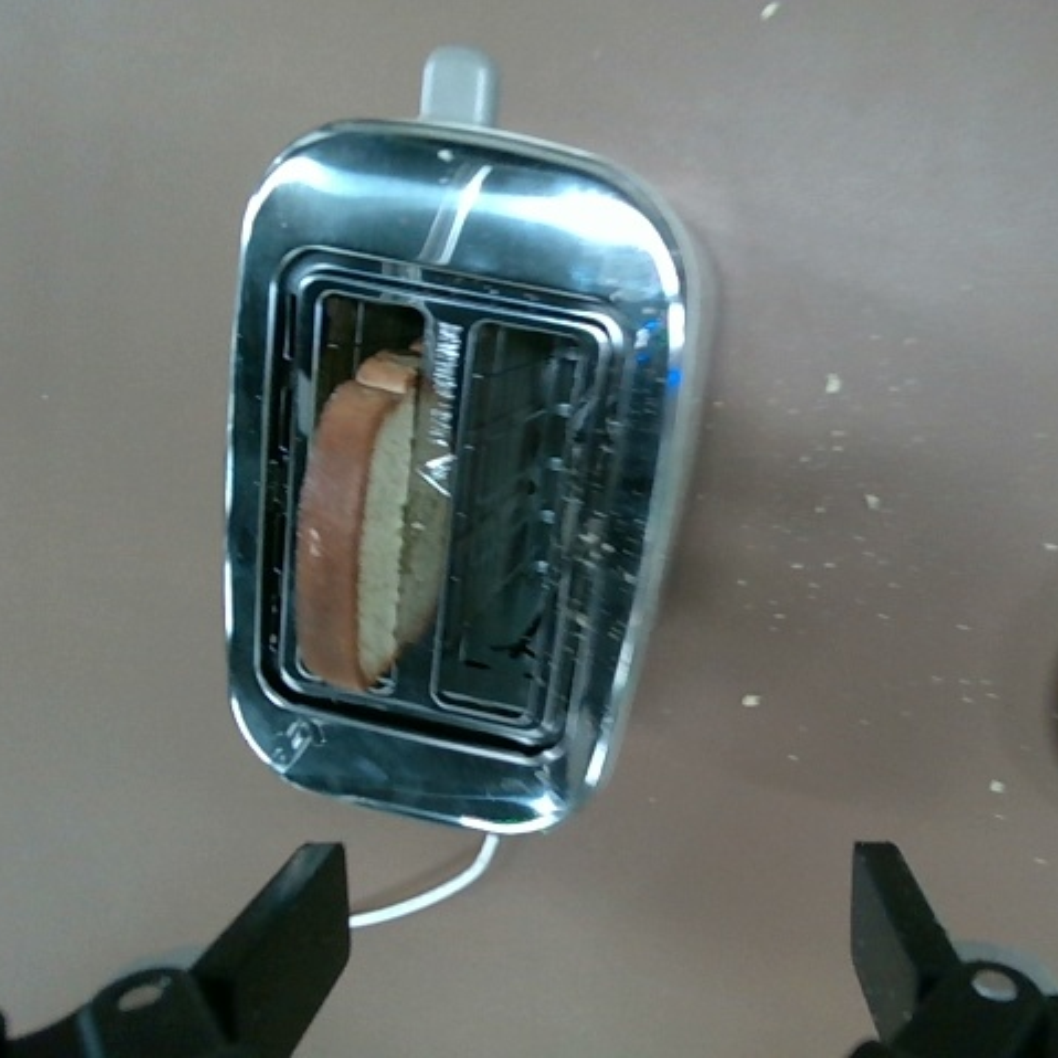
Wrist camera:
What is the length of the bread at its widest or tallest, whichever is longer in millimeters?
107 mm.
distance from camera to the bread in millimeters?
257 mm.
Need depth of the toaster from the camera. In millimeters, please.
264 mm.
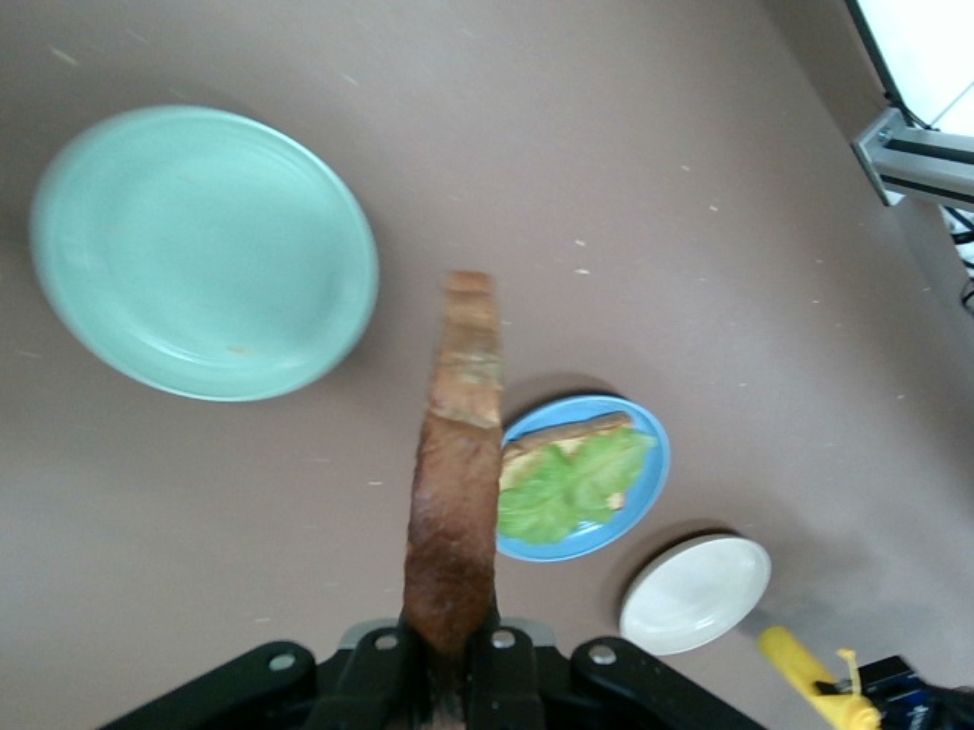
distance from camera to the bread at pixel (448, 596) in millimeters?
119 mm.
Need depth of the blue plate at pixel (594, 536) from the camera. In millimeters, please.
626 mm.
